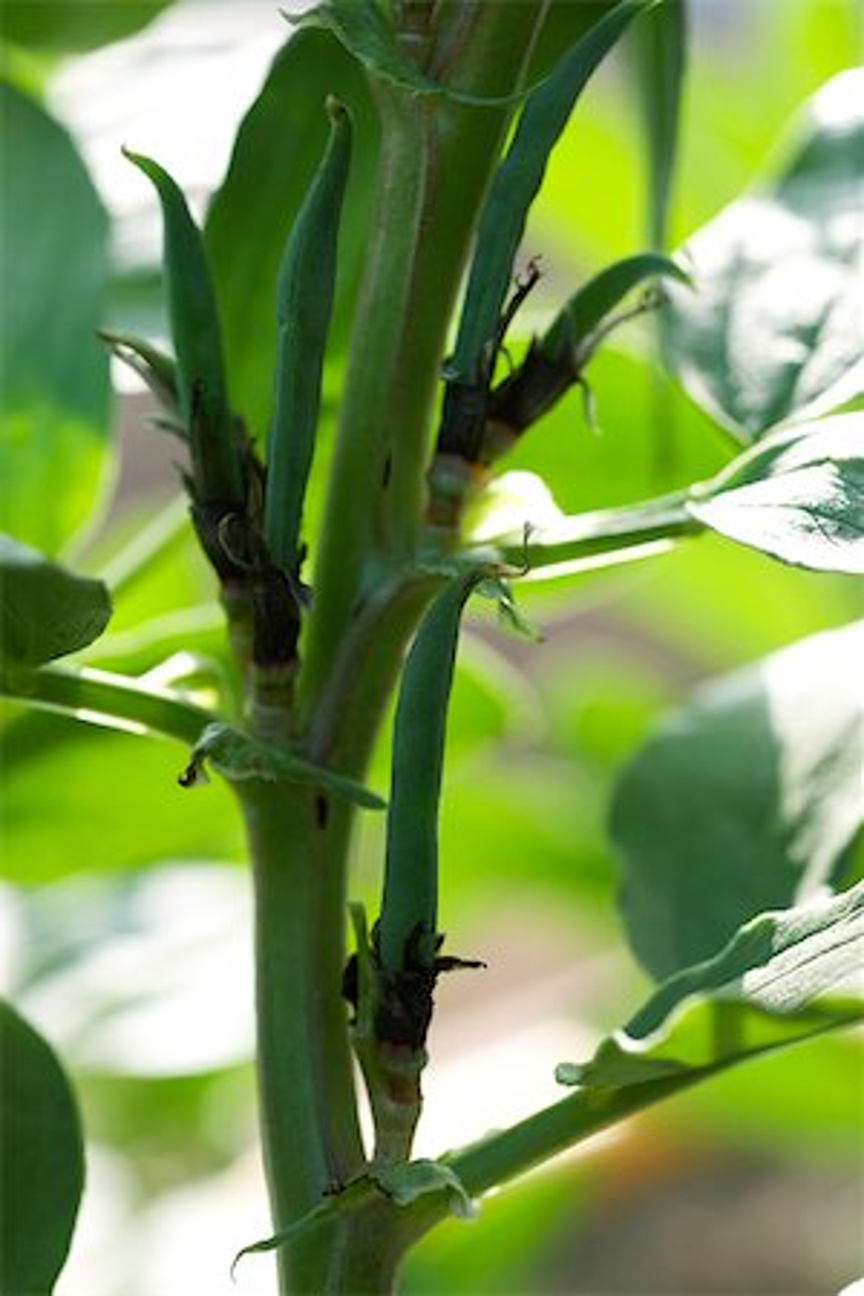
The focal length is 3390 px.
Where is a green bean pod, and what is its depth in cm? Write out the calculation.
Position in the image: (306, 341)
Edges: (277, 560), (329, 99)
Size in the image = √((329 − 277)² + (560 − 99)²) = 464 px
Actual size ≈ 5.9 cm
Distance from the camera = focal length × actual size / size in the image = 3390 × 5.9 / 464 = 43.1 cm
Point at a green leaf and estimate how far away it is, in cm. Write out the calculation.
Position in the image: (277, 205)
Edges: (240, 413), (324, 33)
Size in the image = √((324 − 240)² + (413 − 33)²) = 389 px
Actual size ≈ 6.0 cm
Distance from the camera = focal length × actual size / size in the image = 3390 × 6.0 / 389 = 52.3 cm
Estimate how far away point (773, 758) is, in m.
0.56
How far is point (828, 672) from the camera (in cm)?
55.9
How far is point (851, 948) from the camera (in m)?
0.40
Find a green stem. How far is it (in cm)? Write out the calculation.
Position in the image: (554, 1130)
Edges: (456, 1173), (704, 1072)
Size in the image = √((704 − 456)² + (1173 − 1072)²) = 268 px
Actual size ≈ 3.5 cm
Distance from the camera = focal length × actual size / size in the image = 3390 × 3.5 / 268 = 44.3 cm
